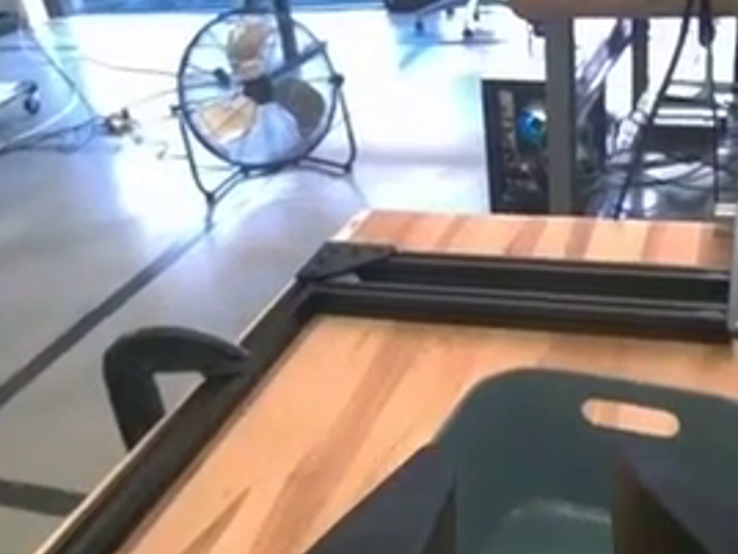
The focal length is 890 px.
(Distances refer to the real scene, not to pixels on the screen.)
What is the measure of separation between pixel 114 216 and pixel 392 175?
101.9 cm

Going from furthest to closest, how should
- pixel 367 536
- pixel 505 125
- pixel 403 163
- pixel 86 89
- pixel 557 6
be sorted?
pixel 86 89, pixel 403 163, pixel 505 125, pixel 557 6, pixel 367 536

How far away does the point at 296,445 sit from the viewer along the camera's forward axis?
54.1 centimetres

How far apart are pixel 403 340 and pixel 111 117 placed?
12.606 feet

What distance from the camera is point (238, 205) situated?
3309 millimetres

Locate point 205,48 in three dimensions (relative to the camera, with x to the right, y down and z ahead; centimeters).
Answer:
(-63.2, -89.5, 366.2)

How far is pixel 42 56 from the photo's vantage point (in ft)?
16.463

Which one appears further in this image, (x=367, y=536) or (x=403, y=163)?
(x=403, y=163)

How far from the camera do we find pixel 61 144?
4199 millimetres

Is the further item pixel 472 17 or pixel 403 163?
pixel 472 17

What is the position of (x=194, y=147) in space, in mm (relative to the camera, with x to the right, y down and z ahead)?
(-676, -504, 3648)

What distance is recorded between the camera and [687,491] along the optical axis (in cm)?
8.6

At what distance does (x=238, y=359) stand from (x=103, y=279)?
8.030 ft

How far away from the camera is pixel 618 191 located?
7.946 ft

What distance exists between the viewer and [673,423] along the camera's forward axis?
425mm

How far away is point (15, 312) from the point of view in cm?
278.6

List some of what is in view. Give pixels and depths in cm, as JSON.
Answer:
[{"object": "standing fan", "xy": [240, 97], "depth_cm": 352.6}]

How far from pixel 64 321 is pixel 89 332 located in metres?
0.138
